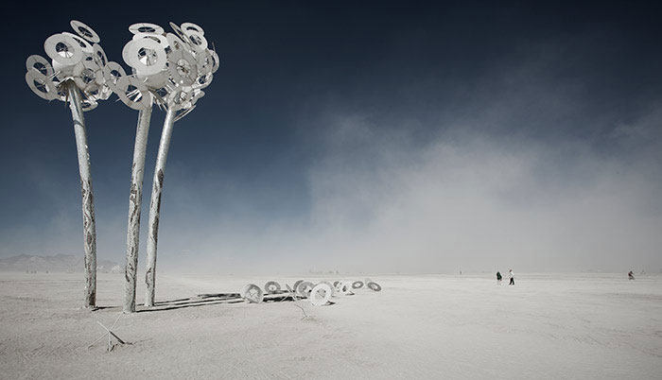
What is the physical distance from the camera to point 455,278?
56.7 m

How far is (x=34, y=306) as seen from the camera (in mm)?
13773

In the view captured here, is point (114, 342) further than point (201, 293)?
No

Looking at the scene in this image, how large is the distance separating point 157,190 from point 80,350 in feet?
31.7

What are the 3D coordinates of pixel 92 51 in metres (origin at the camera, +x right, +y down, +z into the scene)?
(-11.32, -6.57, 13.91)

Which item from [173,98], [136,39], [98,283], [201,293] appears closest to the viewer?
[136,39]

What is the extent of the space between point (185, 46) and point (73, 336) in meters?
12.6

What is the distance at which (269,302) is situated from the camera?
17734 millimetres

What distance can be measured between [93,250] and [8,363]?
8949 millimetres

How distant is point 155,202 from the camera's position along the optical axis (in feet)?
50.3

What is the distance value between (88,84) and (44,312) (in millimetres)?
10601

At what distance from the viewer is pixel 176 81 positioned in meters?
14.3

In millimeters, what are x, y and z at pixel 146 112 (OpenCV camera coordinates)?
(-8634, -3599, 13703)

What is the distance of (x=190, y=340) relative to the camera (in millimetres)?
8406

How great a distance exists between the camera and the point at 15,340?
7.85 m

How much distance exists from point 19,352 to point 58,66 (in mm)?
12777

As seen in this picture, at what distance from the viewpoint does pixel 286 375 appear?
229 inches

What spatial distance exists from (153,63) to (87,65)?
11.0 feet

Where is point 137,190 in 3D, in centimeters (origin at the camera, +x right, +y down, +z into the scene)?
(-876, 2, 1330)

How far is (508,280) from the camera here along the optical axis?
48.4 m

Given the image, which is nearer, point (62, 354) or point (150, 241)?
point (62, 354)

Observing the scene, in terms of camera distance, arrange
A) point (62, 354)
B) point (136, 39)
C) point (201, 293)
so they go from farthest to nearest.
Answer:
1. point (201, 293)
2. point (136, 39)
3. point (62, 354)

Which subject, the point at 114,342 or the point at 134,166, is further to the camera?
the point at 134,166
